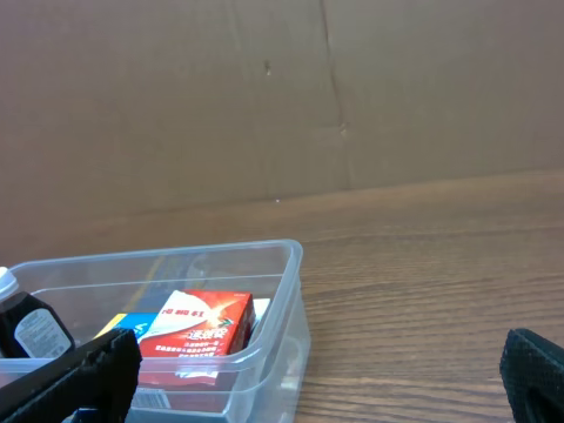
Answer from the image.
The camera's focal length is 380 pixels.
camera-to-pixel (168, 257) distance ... 14.6 in
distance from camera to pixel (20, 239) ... 31.8 in
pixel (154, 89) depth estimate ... 25.6 in
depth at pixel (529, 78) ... 19.5 in
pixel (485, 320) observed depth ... 12.4 in
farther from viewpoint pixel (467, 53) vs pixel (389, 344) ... pixel (467, 53)
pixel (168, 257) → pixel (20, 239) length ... 23.7 in
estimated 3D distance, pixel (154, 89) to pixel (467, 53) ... 19.2 in
